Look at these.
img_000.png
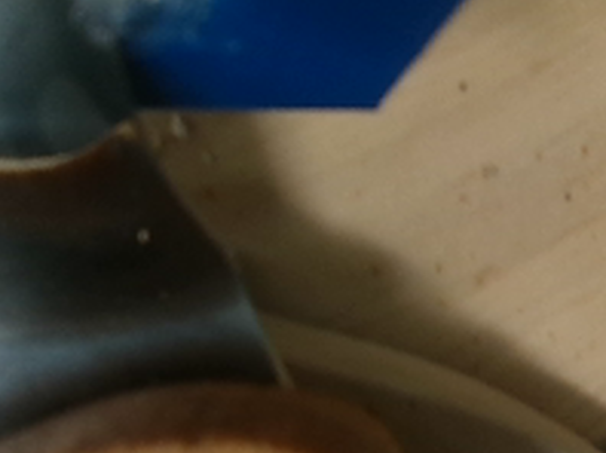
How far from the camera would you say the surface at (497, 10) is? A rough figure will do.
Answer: 98 mm
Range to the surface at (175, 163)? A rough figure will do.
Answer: 96 mm
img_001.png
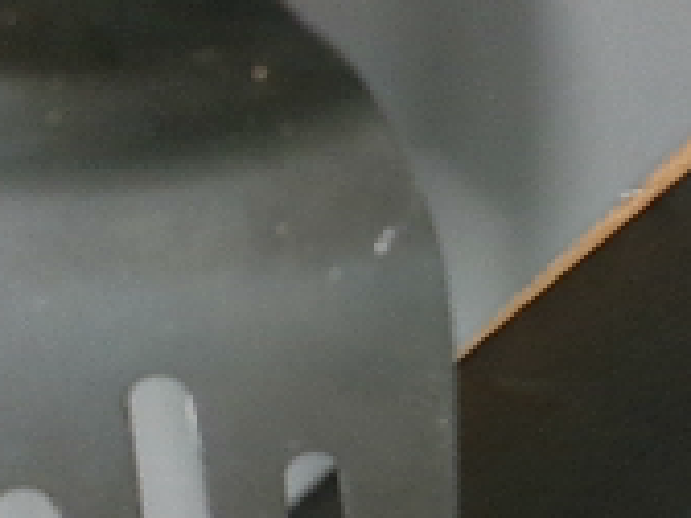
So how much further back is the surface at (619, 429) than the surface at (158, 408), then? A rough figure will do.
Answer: 207 mm
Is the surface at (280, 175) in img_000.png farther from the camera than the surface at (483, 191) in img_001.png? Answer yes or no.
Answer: no
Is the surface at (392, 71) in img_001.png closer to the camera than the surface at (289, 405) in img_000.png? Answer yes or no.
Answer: no
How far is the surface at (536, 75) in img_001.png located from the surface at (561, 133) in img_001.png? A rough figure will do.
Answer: 7 mm
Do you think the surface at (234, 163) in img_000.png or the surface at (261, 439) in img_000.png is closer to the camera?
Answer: the surface at (261, 439) in img_000.png
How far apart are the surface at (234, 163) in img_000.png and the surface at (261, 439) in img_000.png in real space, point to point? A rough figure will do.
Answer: 33 mm
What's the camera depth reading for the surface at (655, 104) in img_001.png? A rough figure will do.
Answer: 131 mm
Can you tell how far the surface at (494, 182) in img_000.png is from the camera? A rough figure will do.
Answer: 103 mm
